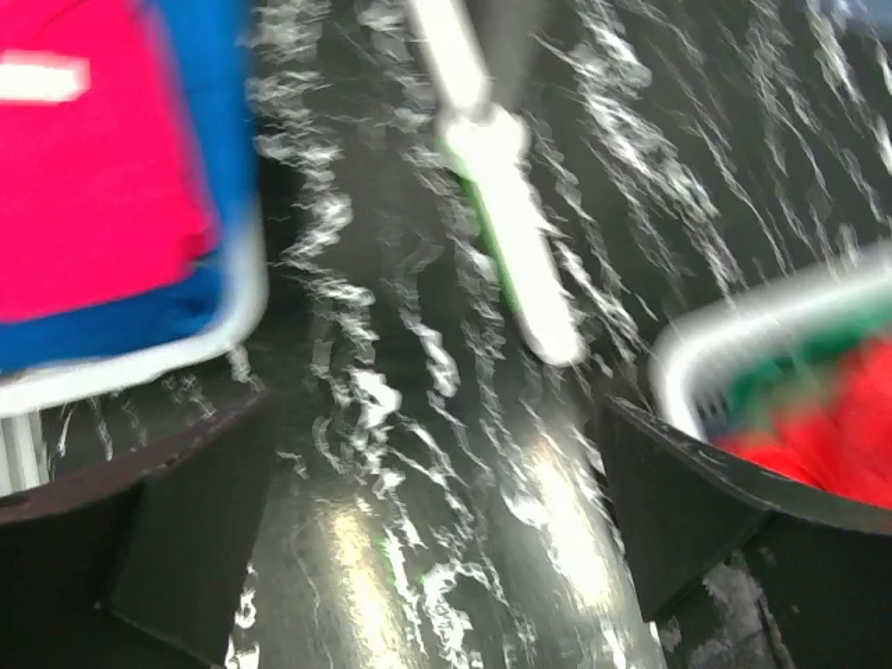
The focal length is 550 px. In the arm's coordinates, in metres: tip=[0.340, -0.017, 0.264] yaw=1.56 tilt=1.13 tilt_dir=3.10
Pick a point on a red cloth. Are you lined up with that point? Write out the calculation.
Red cloth: at (834, 449)
Spot straight below the gripper: (418, 455)
Error right in the picture ≈ 0.202 m
Error up in the picture ≈ -0.002 m
Picture right, in the arm's axes = (cos(yaw), sin(yaw)) = (cos(1.56), sin(1.56)) = (0.011, 1.000)
Picture up, in the arm's axes = (-sin(yaw), cos(yaw)) = (-1.000, 0.011)
Move = error right · picture right + error up · picture up = 0.202 · (0.011, 1.000) + (-0.002) · (-1.000, 0.011) = (0.004, 0.202) m
Target = tip + move = (0.340, -0.017) + (0.004, 0.202) = (0.344, 0.185) m
Length of the move = √(0.004² + 0.202²) = 0.202 m
Lined up (within 0.02 m)? 0.202 ≥ 0.02, so no
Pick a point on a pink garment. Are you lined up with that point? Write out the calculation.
Pink garment: at (103, 208)
Spot straight below the gripper: (418, 455)
Error right in the picture ≈ -0.183 m
Error up in the picture ≈ 0.129 m
Picture right, in the arm's axes = (cos(yaw), sin(yaw)) = (cos(1.56), sin(1.56)) = (0.011, 1.000)
Picture up, in the arm's axes = (-sin(yaw), cos(yaw)) = (-1.000, 0.011)
Move = error right · picture right + error up · picture up = -0.183 · (0.011, 1.000) + 0.129 · (-1.000, 0.011) = (-0.131, -0.182) m
Target = tip + move = (0.340, -0.017) + (-0.131, -0.182) = (0.209, -0.199) m
Length of the move = √((-0.131)² + (-0.182)²) = 0.224 m
Lined up (within 0.02 m)? 0.224 ≥ 0.02, so no
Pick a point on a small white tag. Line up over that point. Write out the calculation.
Small white tag: at (35, 77)
Spot straight below the gripper: (418, 455)
Error right in the picture ≈ -0.237 m
Error up in the picture ≈ 0.213 m
Picture right, in the arm's axes = (cos(yaw), sin(yaw)) = (cos(1.56), sin(1.56)) = (0.011, 1.000)
Picture up, in the arm's axes = (-sin(yaw), cos(yaw)) = (-1.000, 0.011)
Move = error right · picture right + error up · picture up = -0.237 · (0.011, 1.000) + 0.213 · (-1.000, 0.011) = (-0.216, -0.235) m
Target = tip + move = (0.340, -0.017) + (-0.216, -0.235) = (0.124, -0.252) m
Length of the move = √((-0.216)² + (-0.235)²) = 0.319 m
Lined up before moving (within 0.02 m)? 0.319 ≥ 0.02, so no
